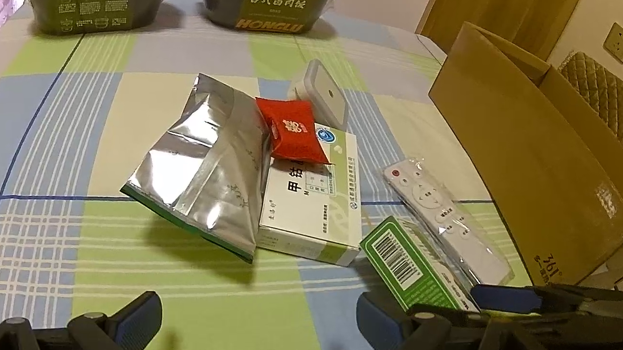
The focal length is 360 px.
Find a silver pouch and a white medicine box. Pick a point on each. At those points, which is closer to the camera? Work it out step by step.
Silver pouch: pixel (205, 173), depth ≈ 20.4 cm
White medicine box: pixel (316, 211), depth ≈ 23.8 cm
Depths: 20.4 < 23.8
Answer: silver pouch
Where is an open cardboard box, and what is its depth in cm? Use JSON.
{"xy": [532, 153], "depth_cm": 27.6}
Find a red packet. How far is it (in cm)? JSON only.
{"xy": [291, 129], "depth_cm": 25.6}
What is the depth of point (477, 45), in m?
0.340
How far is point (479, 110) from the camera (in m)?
0.352
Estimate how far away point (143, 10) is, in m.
0.381
